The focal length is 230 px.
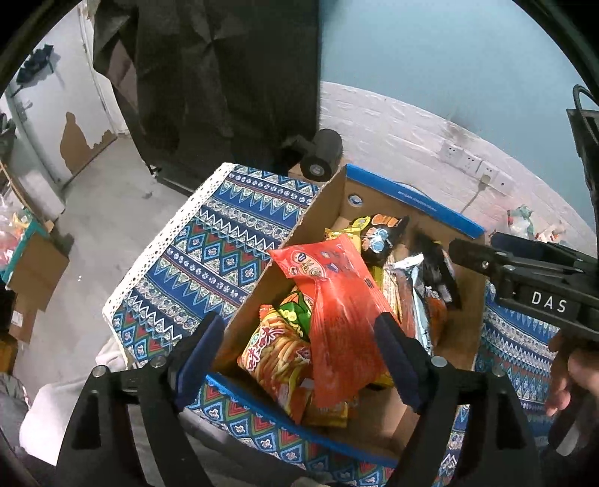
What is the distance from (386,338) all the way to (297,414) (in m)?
0.123

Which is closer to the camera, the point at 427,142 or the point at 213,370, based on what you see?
the point at 213,370

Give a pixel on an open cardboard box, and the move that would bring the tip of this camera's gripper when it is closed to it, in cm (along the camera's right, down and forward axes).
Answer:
[321,212], offset (3.2, -8.7, 16.8)

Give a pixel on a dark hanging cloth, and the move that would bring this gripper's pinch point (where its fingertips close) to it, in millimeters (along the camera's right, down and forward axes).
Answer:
(224,75), offset (-160, -420, 242)

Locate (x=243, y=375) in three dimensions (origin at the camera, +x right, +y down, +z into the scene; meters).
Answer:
(-0.061, 0.138, 0.226)

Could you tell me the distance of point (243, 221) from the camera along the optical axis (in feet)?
1.324

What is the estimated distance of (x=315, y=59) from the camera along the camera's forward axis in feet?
1.952

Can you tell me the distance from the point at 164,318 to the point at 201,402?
5.28 inches

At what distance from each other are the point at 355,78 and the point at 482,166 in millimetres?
587

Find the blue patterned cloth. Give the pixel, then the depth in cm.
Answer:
(210, 255), 36.4 cm

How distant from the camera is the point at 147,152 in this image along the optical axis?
0.832 metres

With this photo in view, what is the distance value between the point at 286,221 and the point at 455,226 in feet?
0.909

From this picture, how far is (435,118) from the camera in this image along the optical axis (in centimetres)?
61.0

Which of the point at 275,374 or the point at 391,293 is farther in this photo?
the point at 391,293

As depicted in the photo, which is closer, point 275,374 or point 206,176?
point 275,374

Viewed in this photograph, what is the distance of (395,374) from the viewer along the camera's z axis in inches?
3.10

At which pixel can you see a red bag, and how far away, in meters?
(337, 299), 0.172 meters

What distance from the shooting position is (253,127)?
0.562 meters

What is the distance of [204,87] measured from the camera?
388 mm

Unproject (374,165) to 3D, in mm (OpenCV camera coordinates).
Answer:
(335, -381, 913)

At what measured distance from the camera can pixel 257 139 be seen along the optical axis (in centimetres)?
60.7
